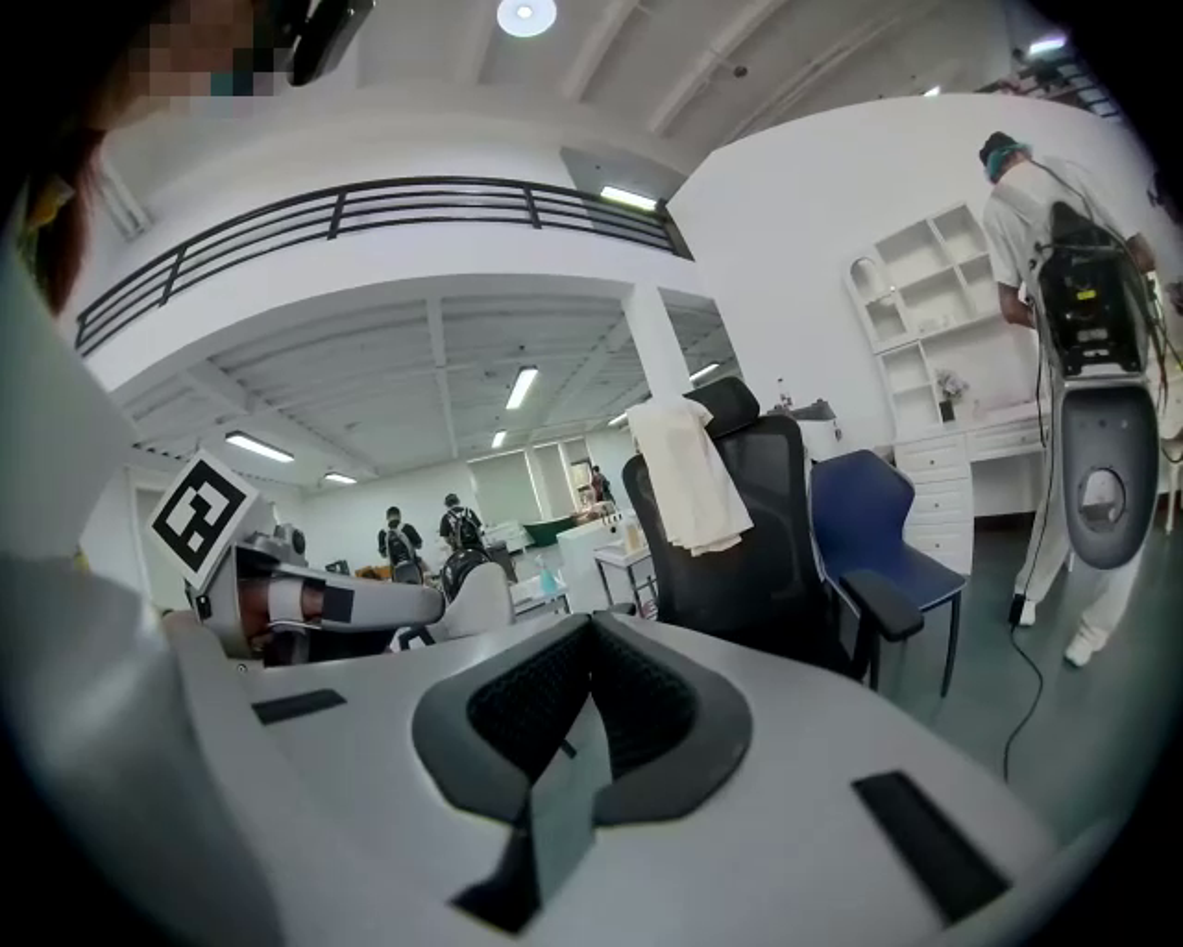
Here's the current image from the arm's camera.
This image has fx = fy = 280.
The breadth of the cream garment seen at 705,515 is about 19.3 cm.
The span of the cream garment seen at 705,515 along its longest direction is 41.9 cm.
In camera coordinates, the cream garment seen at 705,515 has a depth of 68.1 cm.
